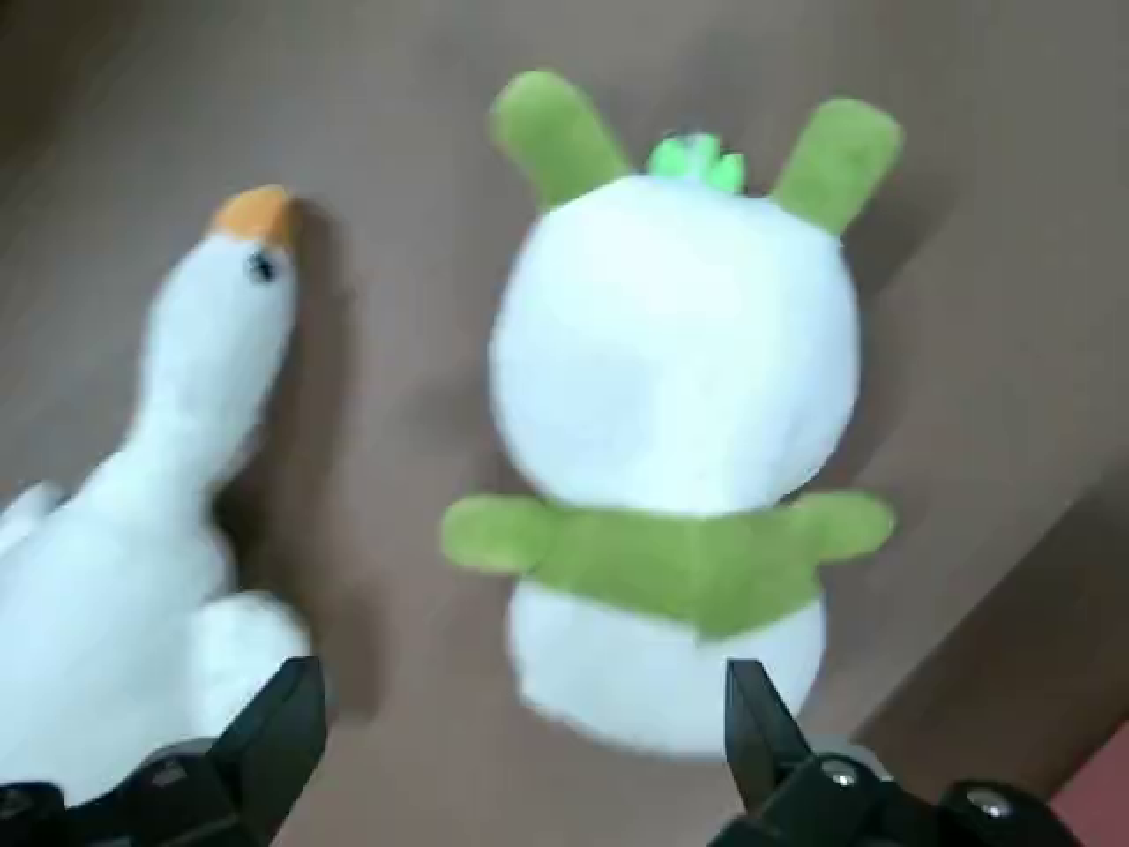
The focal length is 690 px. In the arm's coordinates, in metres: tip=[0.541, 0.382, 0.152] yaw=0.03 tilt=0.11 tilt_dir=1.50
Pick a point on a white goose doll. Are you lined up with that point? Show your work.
White goose doll: at (152, 494)
Spot straight below the gripper: (540, 585)
Offset right in the picture: about -0.138 m
Offset up in the picture: about 0.030 m
Picture right, in the arm's axes = (cos(yaw), sin(yaw)) = (cos(0.03), sin(0.03)) = (1.000, 0.030)
Picture up, in the arm's axes = (-sin(yaw), cos(yaw)) = (-0.030, 1.000)
Move = offset right * picture right + offset up * picture up = -0.138 * (1.000, 0.030) + 0.030 * (-0.030, 1.000) = (-0.139, 0.026) m
Target = tip + move = (0.541, 0.382) + (-0.139, 0.026) = (0.402, 0.408) m
Distance to move = sqrt((-0.139)^2 + 0.026^2) = 0.141 m
Lined up (within 0.02 m)? 0.141 >= 0.02, so no
